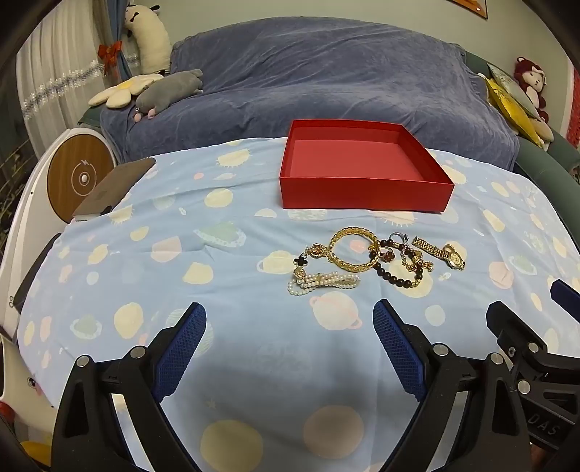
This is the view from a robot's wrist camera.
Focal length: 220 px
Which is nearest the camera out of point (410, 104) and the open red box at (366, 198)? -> the open red box at (366, 198)
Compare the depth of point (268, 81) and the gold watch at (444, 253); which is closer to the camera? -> the gold watch at (444, 253)
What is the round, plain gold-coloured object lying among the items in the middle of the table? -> It appears to be a gold-coloured bangle.
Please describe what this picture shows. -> The picture shows a table with a light blue, dotted cloth holding an open red box and a small pile of jewellery, with a covered sofa and soft toys behind it and dark gripper fingers in the foreground.
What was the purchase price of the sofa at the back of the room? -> The photo cannot show that.
